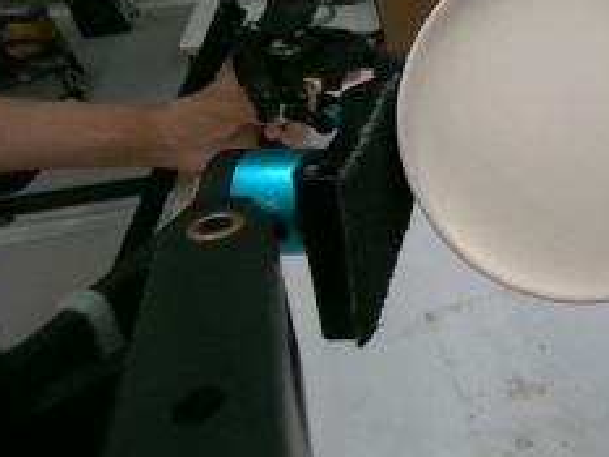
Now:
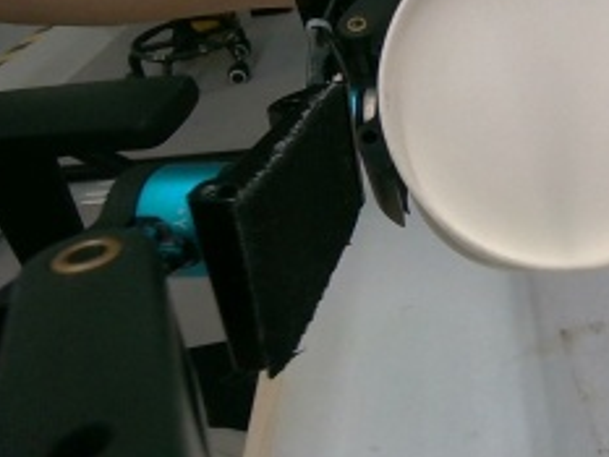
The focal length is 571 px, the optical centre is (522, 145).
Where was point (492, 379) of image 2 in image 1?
[370, 359]
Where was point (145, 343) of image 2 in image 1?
on the gripper
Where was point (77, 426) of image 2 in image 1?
on the gripper
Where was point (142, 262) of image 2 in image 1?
on the gripper
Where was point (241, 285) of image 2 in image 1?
on the gripper
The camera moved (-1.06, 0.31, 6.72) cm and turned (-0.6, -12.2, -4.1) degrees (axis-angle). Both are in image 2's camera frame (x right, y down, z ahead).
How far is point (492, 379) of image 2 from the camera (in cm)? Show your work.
In image 1: (370, 359)
Lens distortion: small
Corrected for the turn = (370, 359) rotated by (0.6, 12.2, 4.1) degrees = (481, 338)
Parallax in y = 338 - 379 = -41 px
Pixels from centre = 338 - 145 = 193 px
Depth = (focal length * move down - pixels from centre * move ahead) / parallax = (571 * 0.31 - 193 * 6.72) / (-41) = (177.01 - 1296.96) / (-41) = -1119.95 / (-41) = 27.3 cm
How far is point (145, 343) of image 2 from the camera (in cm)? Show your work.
In image 1: it moves with the camera, so can't triangulate
Depth by eye: about 5.2 cm
